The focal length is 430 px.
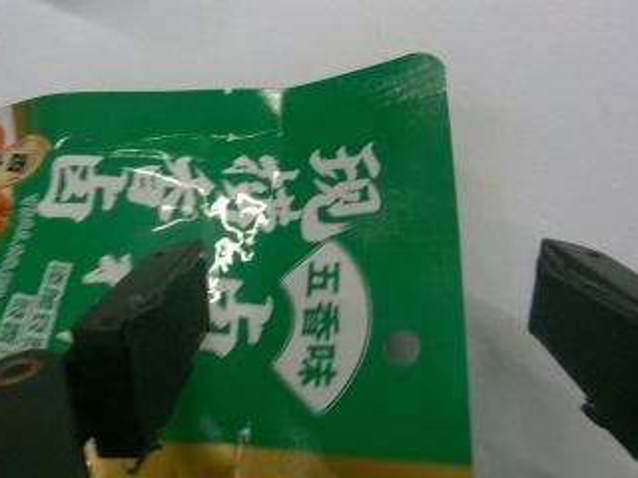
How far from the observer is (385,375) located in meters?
0.096

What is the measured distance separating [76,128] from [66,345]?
0.071 meters

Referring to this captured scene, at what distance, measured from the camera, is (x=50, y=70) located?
0.605 ft

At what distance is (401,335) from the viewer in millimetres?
98

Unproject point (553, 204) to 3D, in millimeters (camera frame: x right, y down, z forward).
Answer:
(73, -11, 132)

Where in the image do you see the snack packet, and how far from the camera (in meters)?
[310, 269], 0.114 meters

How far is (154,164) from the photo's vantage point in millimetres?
134

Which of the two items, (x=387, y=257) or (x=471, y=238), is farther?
(x=471, y=238)

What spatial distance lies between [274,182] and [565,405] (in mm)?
100

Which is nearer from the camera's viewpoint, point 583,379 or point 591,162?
point 583,379

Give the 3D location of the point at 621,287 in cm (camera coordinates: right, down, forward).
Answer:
(4.9, 0.8, 6.9)

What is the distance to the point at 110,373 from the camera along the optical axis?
6.5 cm

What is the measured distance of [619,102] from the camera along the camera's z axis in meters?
0.145

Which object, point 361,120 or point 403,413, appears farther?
point 361,120

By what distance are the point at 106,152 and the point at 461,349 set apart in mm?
118

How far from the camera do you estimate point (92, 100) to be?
0.146 m

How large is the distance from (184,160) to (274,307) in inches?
2.17

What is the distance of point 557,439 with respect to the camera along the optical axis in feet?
0.350
